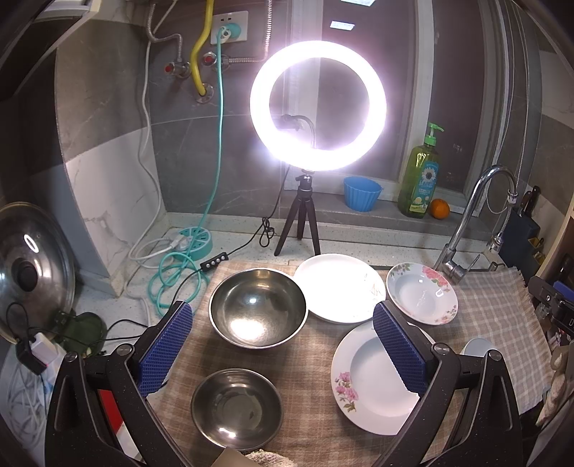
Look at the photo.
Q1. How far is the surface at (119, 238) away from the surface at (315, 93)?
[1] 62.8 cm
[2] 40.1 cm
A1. 1

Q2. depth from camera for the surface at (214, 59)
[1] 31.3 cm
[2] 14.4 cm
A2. 1

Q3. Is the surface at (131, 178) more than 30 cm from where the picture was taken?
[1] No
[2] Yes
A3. 2

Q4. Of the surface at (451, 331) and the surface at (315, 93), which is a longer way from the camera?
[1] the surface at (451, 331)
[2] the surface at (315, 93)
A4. 2

